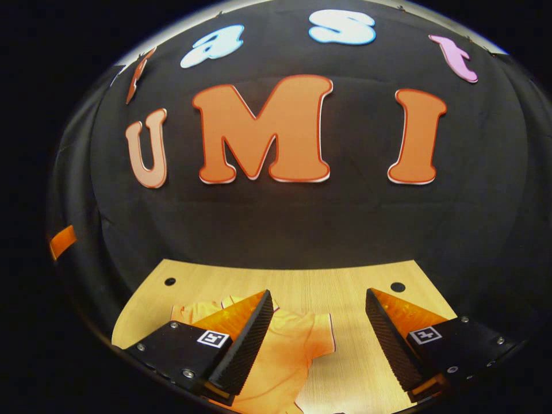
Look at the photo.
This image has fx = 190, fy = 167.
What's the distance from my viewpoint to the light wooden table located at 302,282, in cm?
Approximately 57.3cm
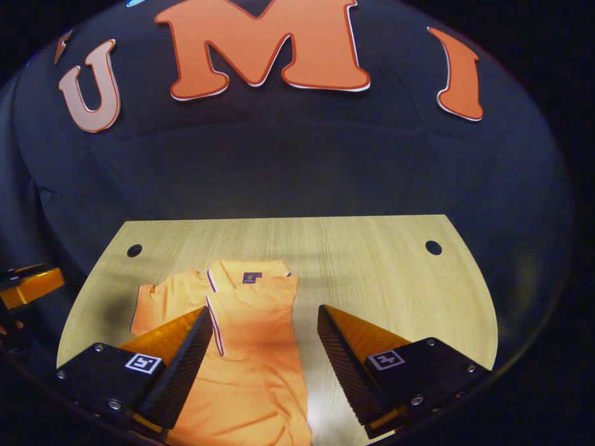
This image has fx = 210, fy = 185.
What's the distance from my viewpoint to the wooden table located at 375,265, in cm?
Approximately 45.6cm
